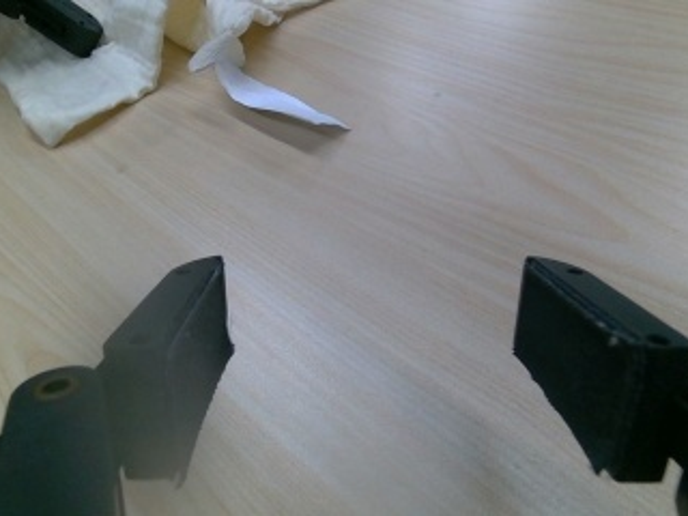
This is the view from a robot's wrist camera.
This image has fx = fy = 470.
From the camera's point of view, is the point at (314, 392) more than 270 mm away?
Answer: no
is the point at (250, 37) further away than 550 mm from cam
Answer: no
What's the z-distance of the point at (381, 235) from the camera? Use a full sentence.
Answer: From the lens, the point at (381, 235) is about 184 mm away.
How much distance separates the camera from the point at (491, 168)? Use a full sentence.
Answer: The depth of the point at (491, 168) is 200 mm.
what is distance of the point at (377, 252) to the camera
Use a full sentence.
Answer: The scene depth at the point at (377, 252) is 178 mm.
